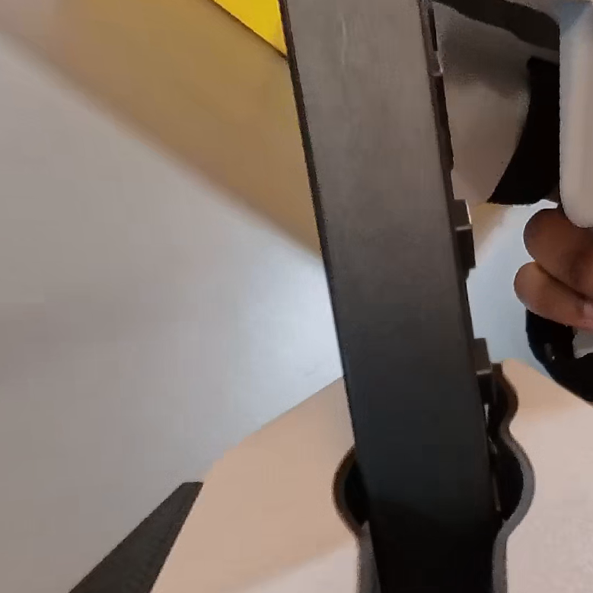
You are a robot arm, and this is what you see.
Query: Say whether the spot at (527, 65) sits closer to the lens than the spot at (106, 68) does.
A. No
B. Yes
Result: B
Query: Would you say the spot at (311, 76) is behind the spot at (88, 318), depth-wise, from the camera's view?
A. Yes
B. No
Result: B
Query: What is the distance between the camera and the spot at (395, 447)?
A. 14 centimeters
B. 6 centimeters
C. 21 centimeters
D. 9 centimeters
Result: D
